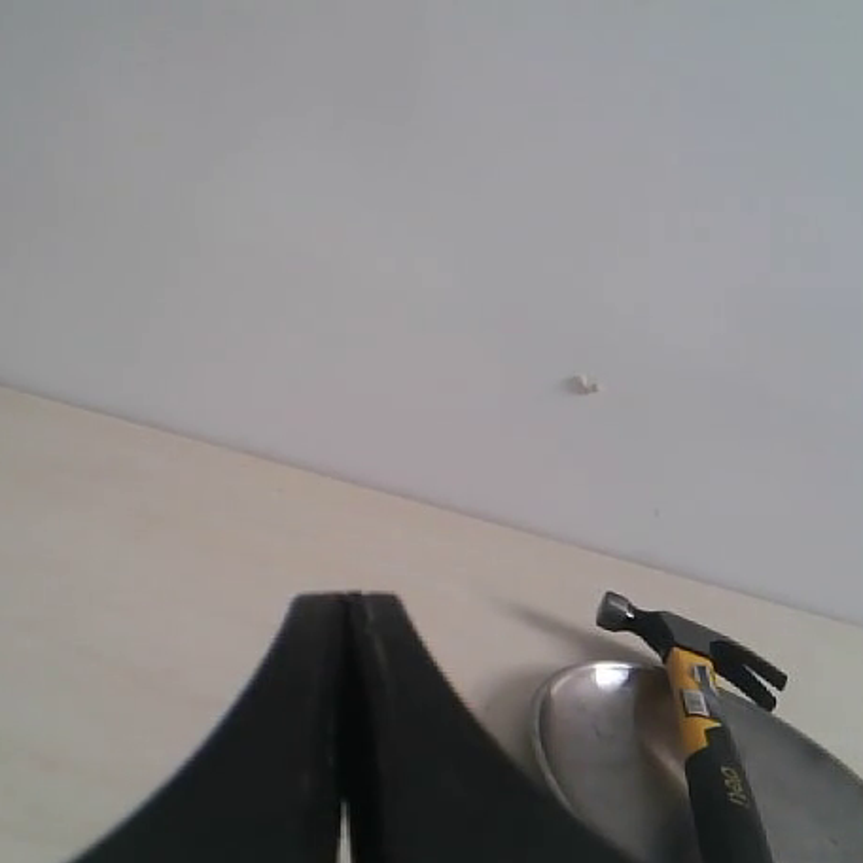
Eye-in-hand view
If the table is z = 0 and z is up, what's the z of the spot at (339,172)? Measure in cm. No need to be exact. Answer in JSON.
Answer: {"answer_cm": 23}
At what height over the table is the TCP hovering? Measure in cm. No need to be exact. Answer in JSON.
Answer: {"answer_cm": 23}
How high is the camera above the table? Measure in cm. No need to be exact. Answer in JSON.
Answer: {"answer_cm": 30}
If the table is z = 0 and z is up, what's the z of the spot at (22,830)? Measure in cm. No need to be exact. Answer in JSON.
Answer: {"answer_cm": 0}
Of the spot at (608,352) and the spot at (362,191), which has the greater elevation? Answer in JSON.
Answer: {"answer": "spot at (362,191)"}
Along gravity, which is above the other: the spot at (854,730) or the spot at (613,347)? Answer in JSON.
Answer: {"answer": "spot at (613,347)"}
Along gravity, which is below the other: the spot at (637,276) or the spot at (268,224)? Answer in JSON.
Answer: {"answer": "spot at (268,224)"}
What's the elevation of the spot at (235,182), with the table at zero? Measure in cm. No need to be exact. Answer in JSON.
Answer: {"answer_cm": 20}
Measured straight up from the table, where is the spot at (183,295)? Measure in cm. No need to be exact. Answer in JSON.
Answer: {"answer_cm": 11}
